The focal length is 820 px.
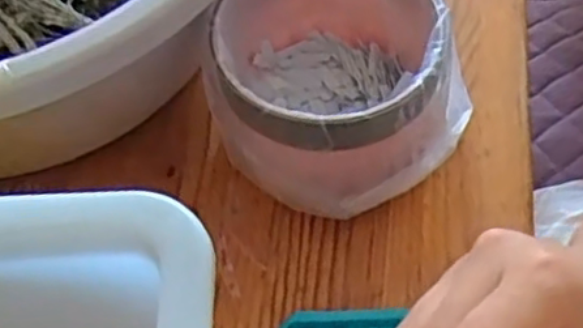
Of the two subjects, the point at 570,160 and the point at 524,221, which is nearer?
the point at 524,221

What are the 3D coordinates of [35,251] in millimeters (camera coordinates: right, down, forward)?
(-93, 32, 311)

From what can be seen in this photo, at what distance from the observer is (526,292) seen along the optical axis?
0.239 meters

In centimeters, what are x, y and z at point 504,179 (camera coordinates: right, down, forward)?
(11.9, 0.9, 44.9)

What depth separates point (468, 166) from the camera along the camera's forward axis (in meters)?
0.455

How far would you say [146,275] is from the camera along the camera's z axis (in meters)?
0.318

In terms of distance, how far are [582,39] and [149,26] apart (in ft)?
1.281

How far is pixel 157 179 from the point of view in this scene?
460mm

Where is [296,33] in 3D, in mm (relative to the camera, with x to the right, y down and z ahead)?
(3, -76, 481)

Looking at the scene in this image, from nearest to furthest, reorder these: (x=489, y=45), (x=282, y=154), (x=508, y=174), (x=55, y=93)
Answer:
(x=55, y=93)
(x=282, y=154)
(x=508, y=174)
(x=489, y=45)

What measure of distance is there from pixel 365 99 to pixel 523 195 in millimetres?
102

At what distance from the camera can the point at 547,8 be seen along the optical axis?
2.138 ft

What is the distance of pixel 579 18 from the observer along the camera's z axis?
0.635 metres

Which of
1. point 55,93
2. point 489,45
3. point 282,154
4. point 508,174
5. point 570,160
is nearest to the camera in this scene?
point 55,93

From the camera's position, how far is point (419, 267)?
424mm

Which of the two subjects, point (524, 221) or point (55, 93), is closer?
point (55, 93)

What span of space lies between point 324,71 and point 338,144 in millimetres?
102

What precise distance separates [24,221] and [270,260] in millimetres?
152

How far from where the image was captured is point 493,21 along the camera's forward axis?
0.506 metres

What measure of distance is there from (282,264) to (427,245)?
0.077 m

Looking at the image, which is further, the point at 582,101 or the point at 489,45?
the point at 582,101

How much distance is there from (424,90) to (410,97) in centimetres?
1.1

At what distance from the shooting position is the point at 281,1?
46.2 centimetres
